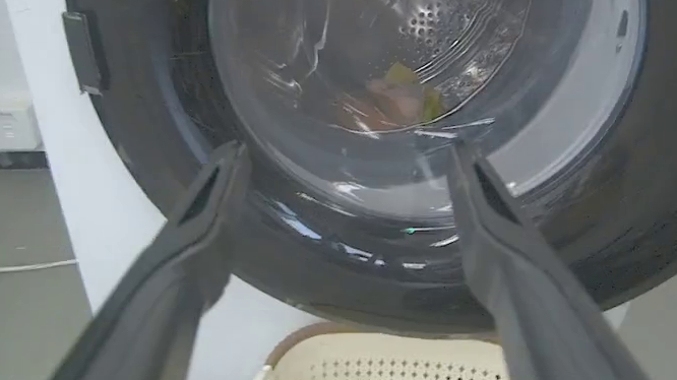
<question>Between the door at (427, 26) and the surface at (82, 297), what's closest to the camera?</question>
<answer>the door at (427, 26)</answer>
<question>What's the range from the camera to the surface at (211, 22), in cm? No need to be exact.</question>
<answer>39 cm</answer>
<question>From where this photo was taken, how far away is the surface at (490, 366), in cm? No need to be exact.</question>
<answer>57 cm</answer>
